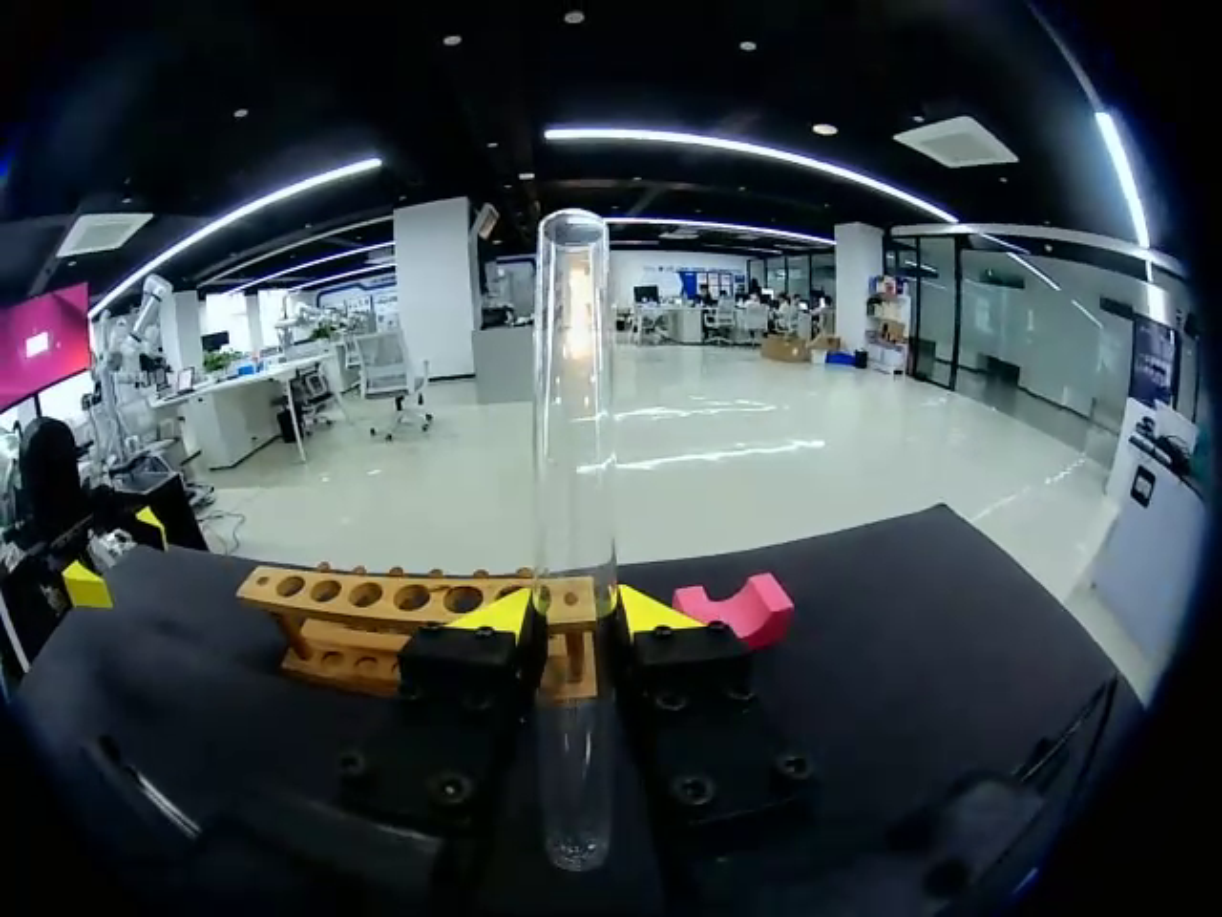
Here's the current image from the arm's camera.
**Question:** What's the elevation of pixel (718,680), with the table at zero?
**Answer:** 15.6 cm

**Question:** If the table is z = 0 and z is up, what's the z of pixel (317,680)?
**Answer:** 0.0 cm

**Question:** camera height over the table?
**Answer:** 22.7 cm

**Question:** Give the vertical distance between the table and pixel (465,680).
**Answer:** 16.0 cm

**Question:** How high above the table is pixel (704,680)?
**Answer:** 15.7 cm

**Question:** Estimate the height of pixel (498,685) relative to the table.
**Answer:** 16.0 cm

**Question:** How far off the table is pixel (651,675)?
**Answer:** 15.9 cm

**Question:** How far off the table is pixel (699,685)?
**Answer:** 15.7 cm

